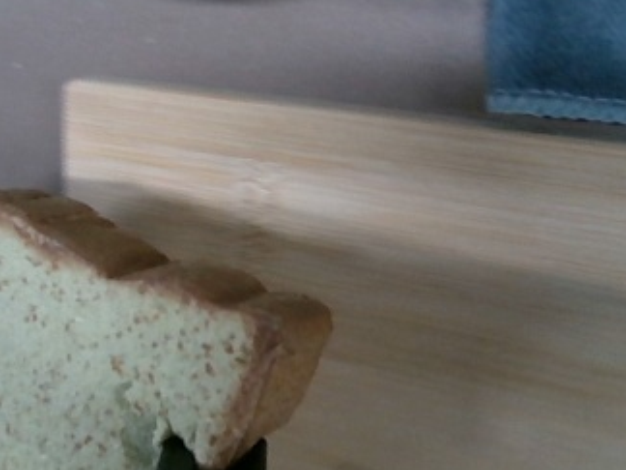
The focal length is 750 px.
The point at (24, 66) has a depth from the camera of 25.1 cm.
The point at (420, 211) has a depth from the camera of 20.3 cm.
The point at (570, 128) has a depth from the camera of 19.3 cm.
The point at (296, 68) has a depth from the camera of 21.6 cm.
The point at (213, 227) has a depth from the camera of 22.6 cm.
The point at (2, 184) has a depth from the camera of 26.6 cm.
